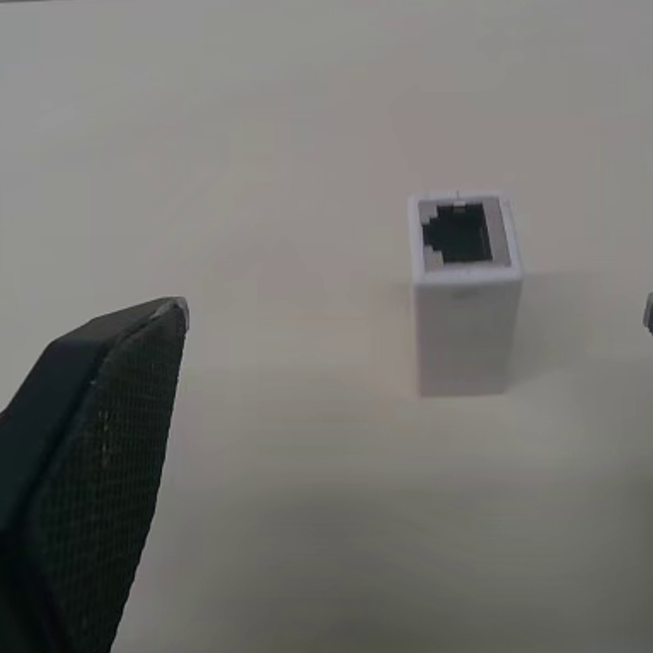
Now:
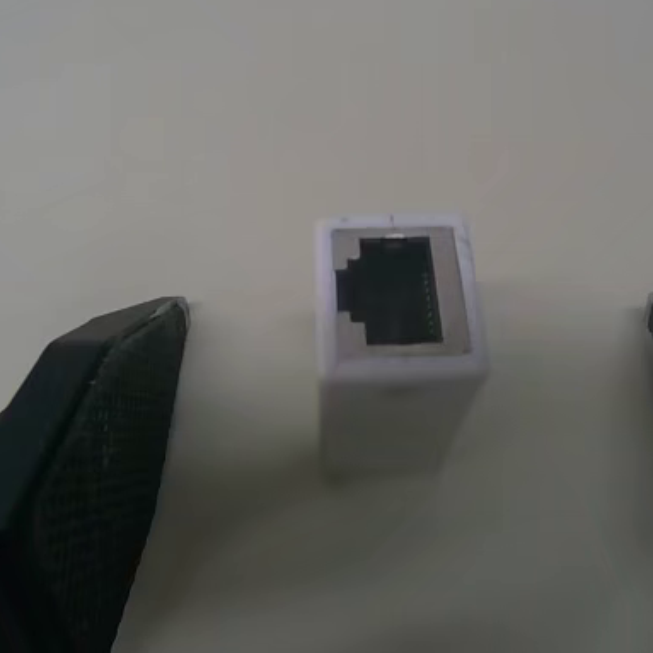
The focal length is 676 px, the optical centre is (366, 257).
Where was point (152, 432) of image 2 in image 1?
on the gripper
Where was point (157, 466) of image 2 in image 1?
on the gripper
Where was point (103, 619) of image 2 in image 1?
on the gripper
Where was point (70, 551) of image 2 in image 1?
on the gripper
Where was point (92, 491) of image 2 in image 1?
on the gripper
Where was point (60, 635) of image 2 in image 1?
on the gripper
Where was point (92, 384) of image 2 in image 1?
on the gripper
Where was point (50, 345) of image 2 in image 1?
on the gripper
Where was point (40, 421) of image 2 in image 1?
on the gripper
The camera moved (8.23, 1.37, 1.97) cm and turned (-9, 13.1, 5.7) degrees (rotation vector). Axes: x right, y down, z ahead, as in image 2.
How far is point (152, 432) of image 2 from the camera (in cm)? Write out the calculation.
Match in image 1: it moves with the camera, so can't triangulate
Depth ≈ 8.2 cm
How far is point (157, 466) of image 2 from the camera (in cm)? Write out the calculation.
Match in image 1: it moves with the camera, so can't triangulate
Depth ≈ 8.2 cm
